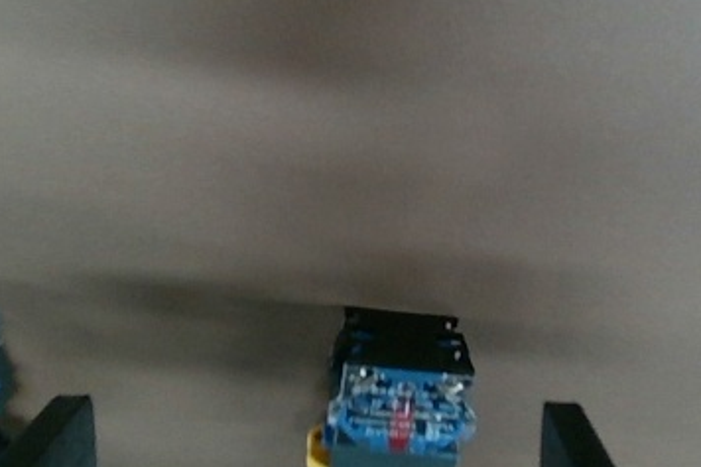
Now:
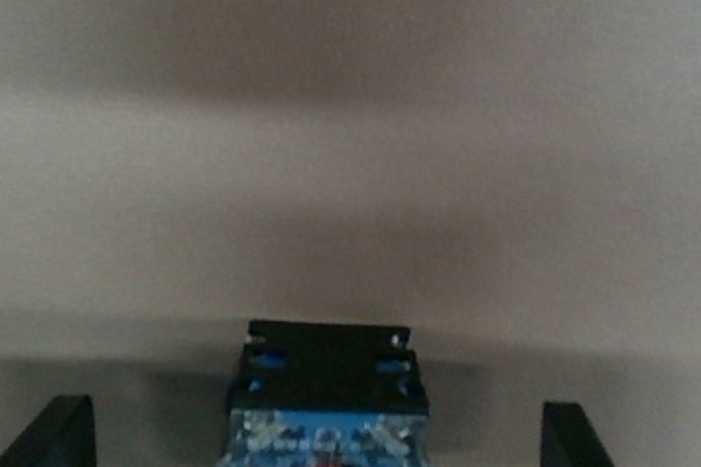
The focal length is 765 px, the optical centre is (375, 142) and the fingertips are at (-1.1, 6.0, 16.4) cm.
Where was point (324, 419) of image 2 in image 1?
[405, 375]
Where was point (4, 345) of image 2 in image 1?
[151, 272]
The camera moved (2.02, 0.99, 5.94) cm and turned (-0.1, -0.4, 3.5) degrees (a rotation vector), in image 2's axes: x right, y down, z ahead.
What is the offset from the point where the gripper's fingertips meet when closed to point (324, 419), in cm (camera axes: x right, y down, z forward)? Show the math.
In image 1: (405, 375)
Lens distortion: small
Corrected for the turn = (405, 375) rotated by (0.1, 0.4, -3.5) degrees = (424, 371)
Shift in x = 424 - 324 = 100 px
Pixels from centre = 424 - 375 = 49 px
Depth = (focal length * move right - pixels from centre * move ahead) / shift = (765 * 2.02 - 49 * 5.94) / 100 = (1545.3 - 291.06) / 100 = 1254.24 / 100 = 12.5 cm
Right of the camera = (x - centre x) * depth / focal length = (324 - 375) * 12.5 / 765 = -0.8 cm
Down from the camera = (y - centre y) * depth / focal length = (419 - 142) * 12.5 / 765 = 4.5 cm
Offset = (right, down, depth) - fingertips = (-0.8, 4.5, 12.5) - (-1.1, 6.0, 16.4) = (0.3, -1.5, -3.9) cm
Would the fingertips close on that exact spot? no
